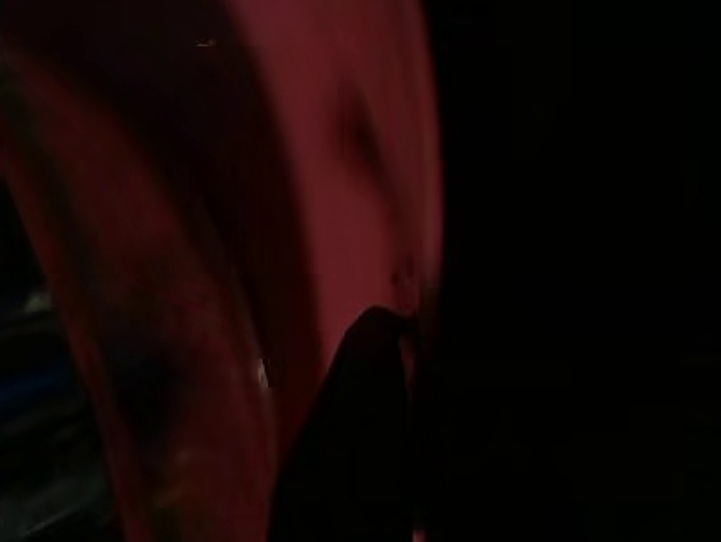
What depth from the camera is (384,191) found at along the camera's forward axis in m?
0.116

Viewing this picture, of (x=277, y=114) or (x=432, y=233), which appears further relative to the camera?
(x=277, y=114)

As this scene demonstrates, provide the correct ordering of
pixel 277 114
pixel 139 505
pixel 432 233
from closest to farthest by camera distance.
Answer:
pixel 432 233
pixel 139 505
pixel 277 114

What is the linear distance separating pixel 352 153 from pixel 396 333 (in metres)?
0.048

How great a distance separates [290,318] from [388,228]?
4.2 centimetres

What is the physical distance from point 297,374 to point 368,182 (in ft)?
0.154

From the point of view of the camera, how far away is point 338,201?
0.133 metres

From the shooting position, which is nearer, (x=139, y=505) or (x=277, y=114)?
(x=139, y=505)

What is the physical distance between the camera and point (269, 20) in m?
0.136

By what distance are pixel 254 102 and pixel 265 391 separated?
0.196 ft

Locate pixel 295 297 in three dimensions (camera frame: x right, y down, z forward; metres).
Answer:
(-0.013, 0.005, 0.149)

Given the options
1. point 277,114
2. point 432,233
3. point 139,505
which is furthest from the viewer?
point 277,114

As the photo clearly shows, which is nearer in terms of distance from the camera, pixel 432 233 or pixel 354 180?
pixel 432 233

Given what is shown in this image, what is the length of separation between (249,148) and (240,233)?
19 millimetres

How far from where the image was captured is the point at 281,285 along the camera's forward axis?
0.152 metres

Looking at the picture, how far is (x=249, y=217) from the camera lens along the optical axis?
15.7 cm

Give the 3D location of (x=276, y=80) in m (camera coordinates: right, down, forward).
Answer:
(-0.017, -0.038, 0.141)

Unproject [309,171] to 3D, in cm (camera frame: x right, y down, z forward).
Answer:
(-1.0, -2.0, 13.9)

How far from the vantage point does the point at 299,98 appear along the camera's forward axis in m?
0.135

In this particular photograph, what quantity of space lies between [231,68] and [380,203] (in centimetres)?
5.7

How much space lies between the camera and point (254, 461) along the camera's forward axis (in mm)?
140

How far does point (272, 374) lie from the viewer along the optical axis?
0.509ft

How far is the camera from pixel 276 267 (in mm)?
153
